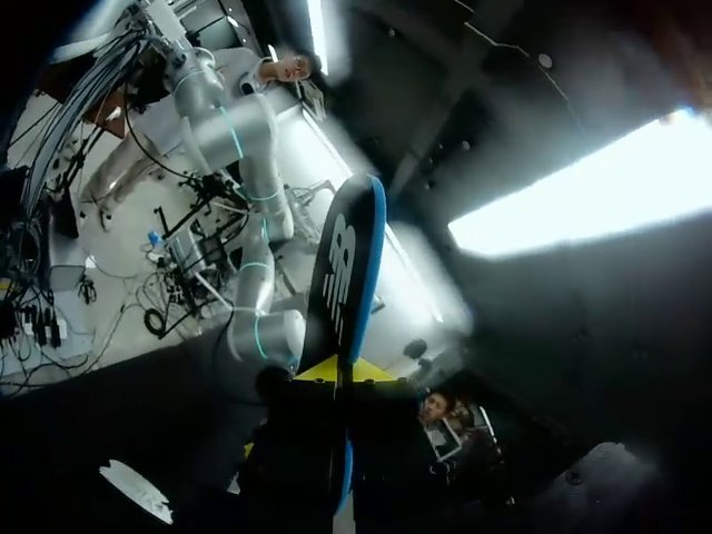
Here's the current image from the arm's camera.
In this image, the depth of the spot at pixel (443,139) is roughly 94.8in.
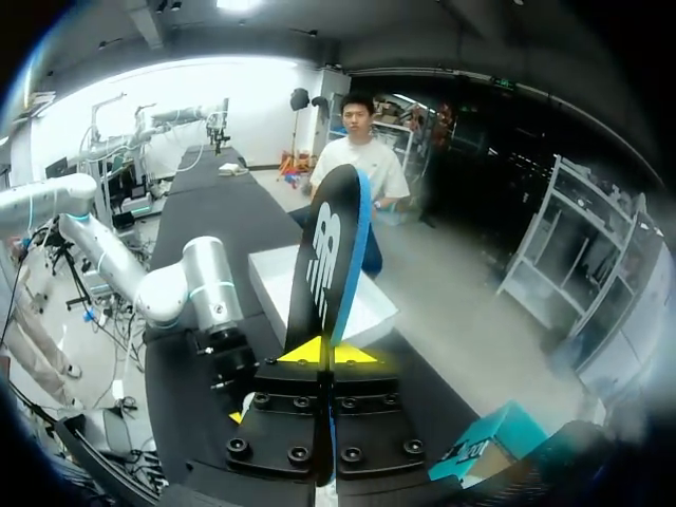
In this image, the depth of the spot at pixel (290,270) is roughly 24.6in.
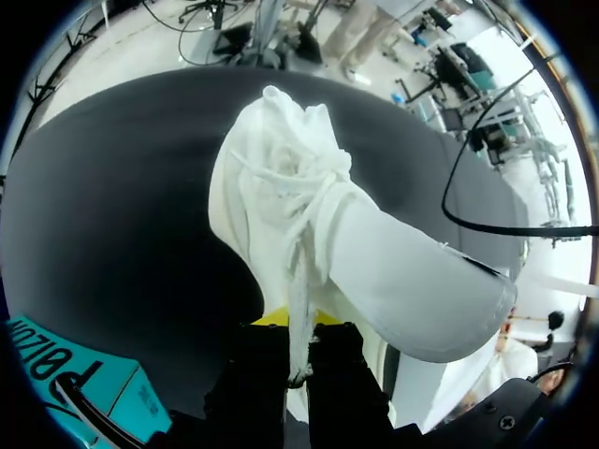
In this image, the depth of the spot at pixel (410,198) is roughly 11.1in.
